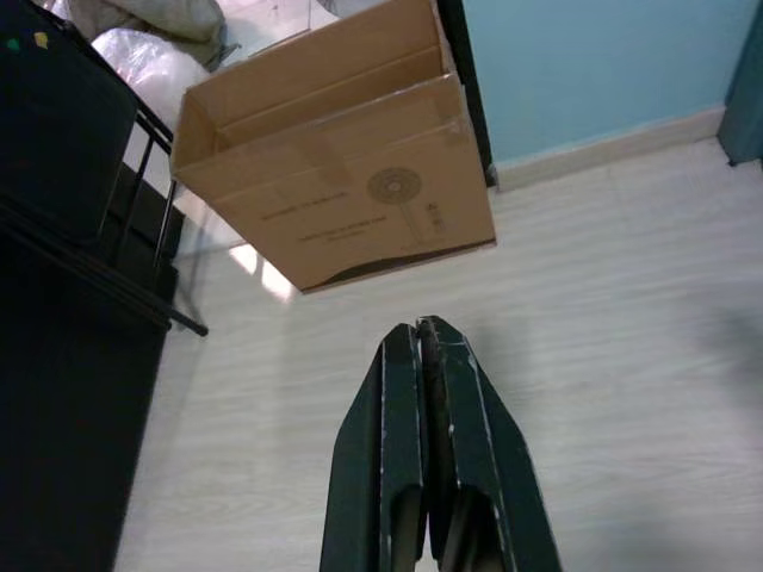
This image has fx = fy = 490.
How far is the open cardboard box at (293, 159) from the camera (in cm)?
74.9
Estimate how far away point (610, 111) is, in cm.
83.8
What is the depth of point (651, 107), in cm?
83.7
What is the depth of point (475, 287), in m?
0.927
